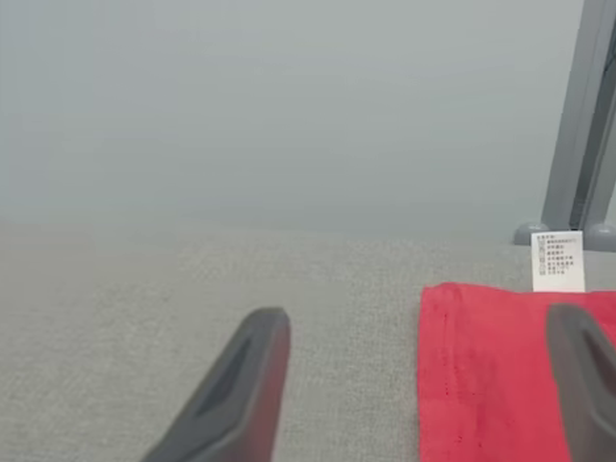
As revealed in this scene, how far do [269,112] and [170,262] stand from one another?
0.33m

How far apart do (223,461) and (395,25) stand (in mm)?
581

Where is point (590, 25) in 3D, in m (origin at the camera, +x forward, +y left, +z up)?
(0.571, -0.258, 0.191)

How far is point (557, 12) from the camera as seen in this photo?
571 millimetres

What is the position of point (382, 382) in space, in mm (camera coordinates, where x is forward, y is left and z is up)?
(275, -32, -66)

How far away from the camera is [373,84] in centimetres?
64.2

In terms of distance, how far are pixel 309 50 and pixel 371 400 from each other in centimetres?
44.6

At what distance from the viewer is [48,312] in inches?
13.40

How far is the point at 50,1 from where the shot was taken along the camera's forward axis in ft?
2.21

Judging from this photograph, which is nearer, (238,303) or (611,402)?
(611,402)

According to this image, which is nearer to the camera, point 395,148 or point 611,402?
point 611,402

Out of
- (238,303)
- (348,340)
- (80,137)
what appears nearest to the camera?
(348,340)

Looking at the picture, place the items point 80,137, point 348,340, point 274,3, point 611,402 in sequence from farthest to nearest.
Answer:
1. point 80,137
2. point 274,3
3. point 348,340
4. point 611,402

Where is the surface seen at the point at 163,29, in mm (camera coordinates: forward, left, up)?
(662, 133, 190)

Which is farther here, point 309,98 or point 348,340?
point 309,98

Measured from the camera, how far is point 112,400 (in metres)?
0.28

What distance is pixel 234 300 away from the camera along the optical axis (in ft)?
1.12

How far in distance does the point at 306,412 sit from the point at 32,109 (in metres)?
0.59

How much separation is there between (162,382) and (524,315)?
6.47 inches

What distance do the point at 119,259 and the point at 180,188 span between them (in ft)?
1.21

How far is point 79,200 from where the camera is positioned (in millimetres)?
781

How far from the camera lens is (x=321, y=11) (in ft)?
2.03

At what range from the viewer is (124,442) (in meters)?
0.26
